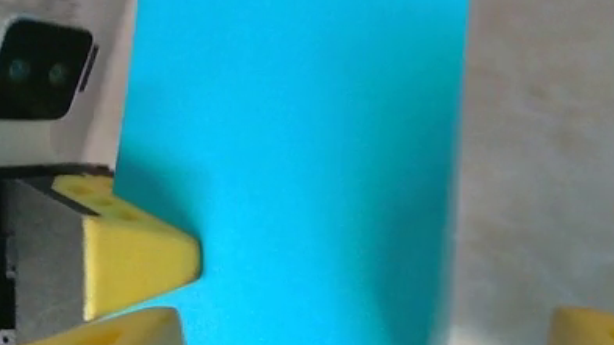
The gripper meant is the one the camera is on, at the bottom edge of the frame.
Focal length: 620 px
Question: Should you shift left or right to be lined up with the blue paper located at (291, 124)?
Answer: left

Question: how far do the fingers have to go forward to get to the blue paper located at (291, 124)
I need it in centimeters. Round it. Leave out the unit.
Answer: 10

